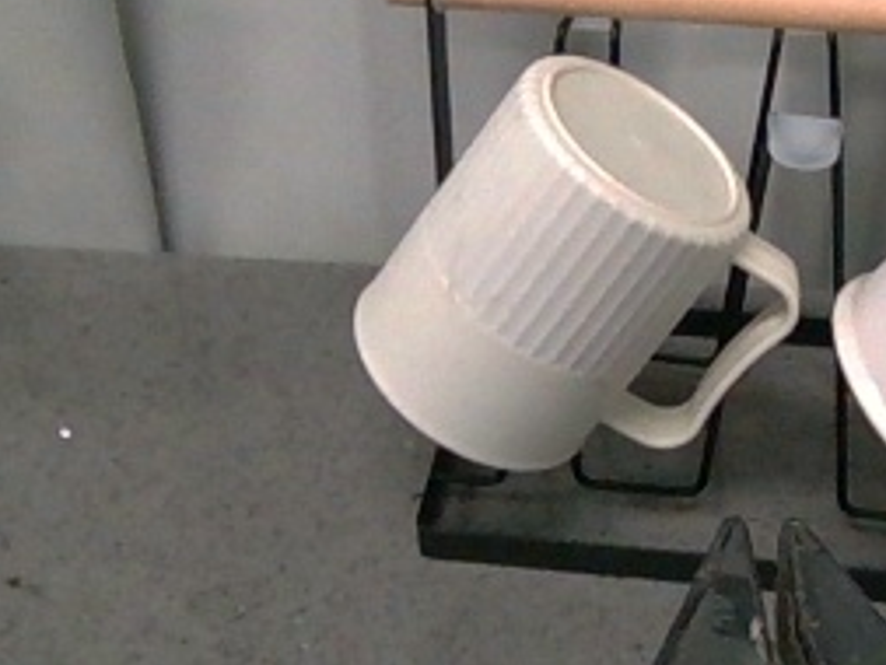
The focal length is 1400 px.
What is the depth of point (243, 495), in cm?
47.7
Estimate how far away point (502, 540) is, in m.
0.447
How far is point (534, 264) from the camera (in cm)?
36.6
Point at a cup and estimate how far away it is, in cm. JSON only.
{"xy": [593, 208], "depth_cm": 35.5}
